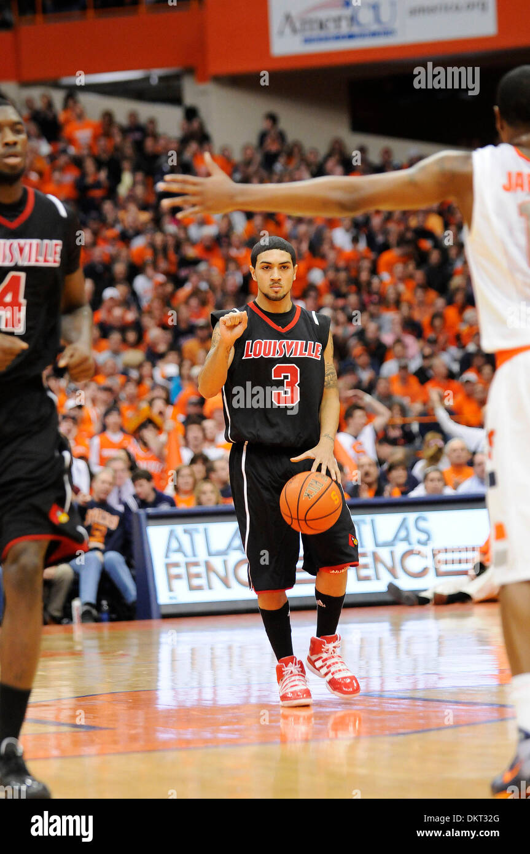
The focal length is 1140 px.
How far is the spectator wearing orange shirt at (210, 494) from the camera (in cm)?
1198.4
